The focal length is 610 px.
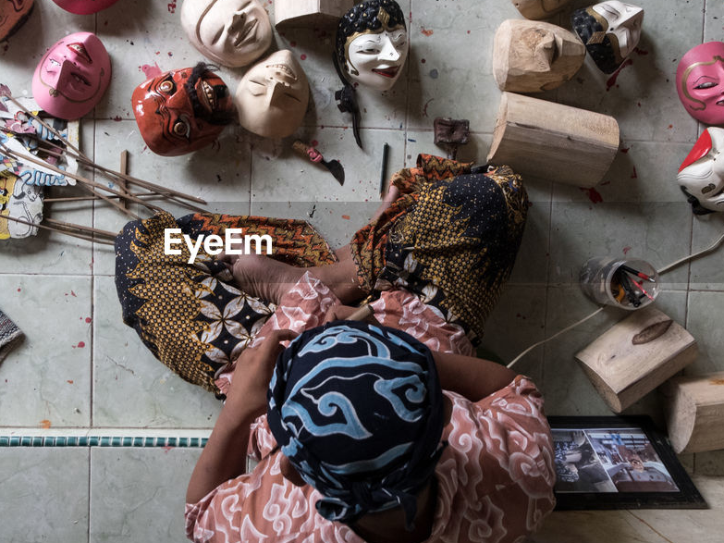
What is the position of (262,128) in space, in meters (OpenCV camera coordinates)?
(-0.36, -0.52, 2.18)

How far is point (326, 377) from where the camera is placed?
42.7 inches

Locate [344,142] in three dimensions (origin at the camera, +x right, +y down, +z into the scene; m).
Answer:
(-0.07, -0.50, 2.38)

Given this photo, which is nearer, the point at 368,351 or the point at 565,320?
the point at 368,351

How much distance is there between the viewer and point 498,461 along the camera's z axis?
1.54m

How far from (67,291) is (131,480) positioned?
75 centimetres

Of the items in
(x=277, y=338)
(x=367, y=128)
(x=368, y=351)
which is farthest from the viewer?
(x=367, y=128)

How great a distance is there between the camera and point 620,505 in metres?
2.43

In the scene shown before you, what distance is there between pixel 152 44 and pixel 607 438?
236cm

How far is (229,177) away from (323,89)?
498 mm

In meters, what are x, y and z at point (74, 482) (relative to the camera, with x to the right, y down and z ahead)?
(-1.08, 0.79, 2.26)

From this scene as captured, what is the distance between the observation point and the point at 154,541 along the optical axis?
229cm

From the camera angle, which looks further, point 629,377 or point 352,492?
point 629,377

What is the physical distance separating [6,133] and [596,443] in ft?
8.45

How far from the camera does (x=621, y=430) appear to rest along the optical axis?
2579mm

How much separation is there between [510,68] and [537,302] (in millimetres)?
920

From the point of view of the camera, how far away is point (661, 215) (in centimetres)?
260

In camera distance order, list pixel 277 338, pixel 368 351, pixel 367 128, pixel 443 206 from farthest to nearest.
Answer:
pixel 367 128
pixel 443 206
pixel 277 338
pixel 368 351

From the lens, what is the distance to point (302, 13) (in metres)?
2.17

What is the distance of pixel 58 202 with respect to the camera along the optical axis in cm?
225

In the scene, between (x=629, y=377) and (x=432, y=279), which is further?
(x=629, y=377)

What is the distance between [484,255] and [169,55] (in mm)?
1398

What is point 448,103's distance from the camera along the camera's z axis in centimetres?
243
